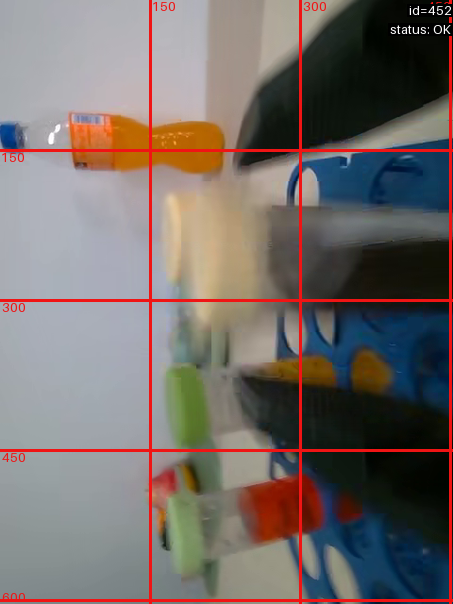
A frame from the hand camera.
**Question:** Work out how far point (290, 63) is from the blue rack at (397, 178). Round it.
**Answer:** approx. 8 centimeters

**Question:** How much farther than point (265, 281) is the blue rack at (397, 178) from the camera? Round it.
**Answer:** approx. 5 centimeters

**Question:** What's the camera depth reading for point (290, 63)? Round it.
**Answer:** approx. 7 centimeters

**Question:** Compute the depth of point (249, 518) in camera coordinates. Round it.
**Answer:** approx. 17 centimeters

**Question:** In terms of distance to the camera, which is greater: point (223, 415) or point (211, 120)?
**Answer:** point (211, 120)

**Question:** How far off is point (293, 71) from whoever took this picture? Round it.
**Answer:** approx. 7 centimeters

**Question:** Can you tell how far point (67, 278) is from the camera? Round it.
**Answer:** approx. 55 centimeters

